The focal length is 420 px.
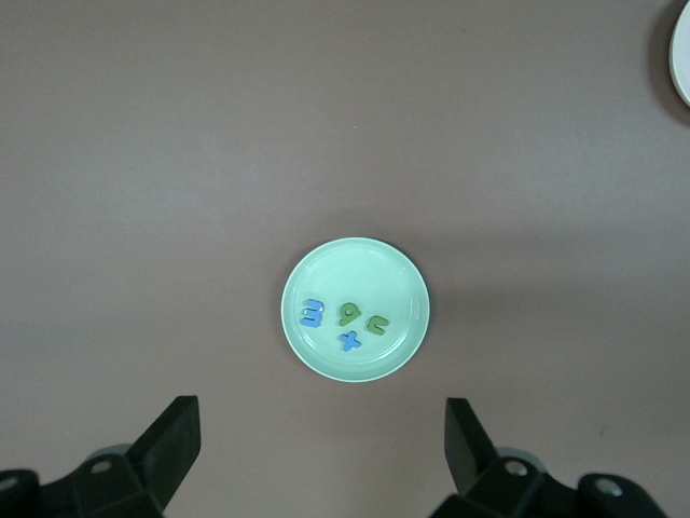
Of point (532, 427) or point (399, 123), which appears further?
point (532, 427)

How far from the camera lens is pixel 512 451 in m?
0.618

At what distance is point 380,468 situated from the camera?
62.1cm

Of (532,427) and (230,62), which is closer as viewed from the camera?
(230,62)

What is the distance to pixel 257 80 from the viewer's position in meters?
0.548

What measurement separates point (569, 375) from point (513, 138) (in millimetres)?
349

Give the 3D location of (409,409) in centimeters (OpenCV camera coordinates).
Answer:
(8.9, 21.3, 60.9)

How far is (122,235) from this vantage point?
572 millimetres

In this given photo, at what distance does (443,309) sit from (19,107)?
2.071 feet

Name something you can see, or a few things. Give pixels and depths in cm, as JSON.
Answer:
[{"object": "green plate", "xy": [404, 281], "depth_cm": 57.9}]

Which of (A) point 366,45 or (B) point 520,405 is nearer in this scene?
(A) point 366,45

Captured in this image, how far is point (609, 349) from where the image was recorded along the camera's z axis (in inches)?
23.69

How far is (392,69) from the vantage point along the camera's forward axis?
54.9 centimetres

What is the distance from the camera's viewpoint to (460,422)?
13.1 cm

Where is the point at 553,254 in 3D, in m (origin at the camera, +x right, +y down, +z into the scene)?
(0.288, -0.013, 0.583)

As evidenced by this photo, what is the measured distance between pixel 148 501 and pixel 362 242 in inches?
19.06

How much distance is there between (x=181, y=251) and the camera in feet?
1.891

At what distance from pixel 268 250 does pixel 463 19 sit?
1.310ft
